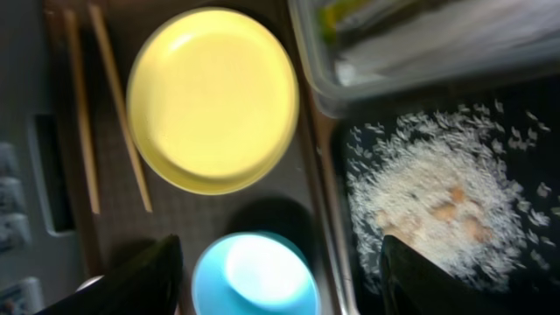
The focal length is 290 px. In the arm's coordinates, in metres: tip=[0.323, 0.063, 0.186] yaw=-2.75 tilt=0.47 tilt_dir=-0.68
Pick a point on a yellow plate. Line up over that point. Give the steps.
Yellow plate: pixel (213, 97)
Where the gripper would land: (323, 187)
Offset right in the picture ≈ -0.118 m
Offset up in the picture ≈ 0.092 m
Picture right, in the arm's axes = (cos(yaw), sin(yaw)) = (cos(-2.75), sin(-2.75)) = (-0.924, -0.382)
Picture up, in the arm's axes = (-sin(yaw), cos(yaw)) = (0.382, -0.924)
Move = offset right · picture right + offset up · picture up = -0.118 · (-0.924, -0.382) + 0.092 · (0.382, -0.924) = (0.144, -0.040) m
New position = tip + move = (0.323, 0.063) + (0.144, -0.040) = (0.467, 0.023) m
Length of the move = √(0.144² + (-0.040)²) = 0.149 m
Lined up before the move (within 0.02 m)? 0.149 ≥ 0.02, so no
